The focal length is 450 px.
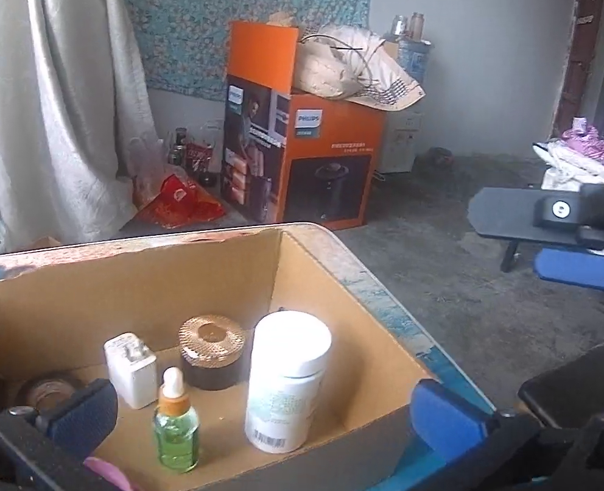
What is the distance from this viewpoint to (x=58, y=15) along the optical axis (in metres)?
0.955

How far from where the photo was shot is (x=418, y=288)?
4.927ft

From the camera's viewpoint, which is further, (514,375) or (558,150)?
(558,150)

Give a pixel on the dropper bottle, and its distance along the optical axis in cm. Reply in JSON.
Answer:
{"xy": [175, 426], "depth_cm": 28.7}

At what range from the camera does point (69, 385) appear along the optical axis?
344mm

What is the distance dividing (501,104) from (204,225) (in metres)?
2.345

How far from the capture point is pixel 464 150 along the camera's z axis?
2.931 metres

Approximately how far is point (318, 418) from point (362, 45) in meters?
1.491

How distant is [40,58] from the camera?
0.987m

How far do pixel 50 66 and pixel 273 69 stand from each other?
0.707m

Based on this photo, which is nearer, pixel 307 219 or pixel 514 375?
pixel 514 375

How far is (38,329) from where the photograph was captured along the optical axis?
34.4cm

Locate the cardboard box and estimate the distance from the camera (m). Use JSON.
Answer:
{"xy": [382, 343], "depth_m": 0.327}

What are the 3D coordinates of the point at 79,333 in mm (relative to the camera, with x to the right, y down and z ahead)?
(-199, 78, 368)

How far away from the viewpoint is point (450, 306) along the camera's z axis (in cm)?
143.5

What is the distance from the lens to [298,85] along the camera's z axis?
1.414m

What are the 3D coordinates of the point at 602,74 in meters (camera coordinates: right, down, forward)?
(2.697, -1.553, 3.190)

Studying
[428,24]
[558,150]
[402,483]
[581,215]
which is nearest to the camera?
[581,215]

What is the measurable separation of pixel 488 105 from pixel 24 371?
10.255 feet
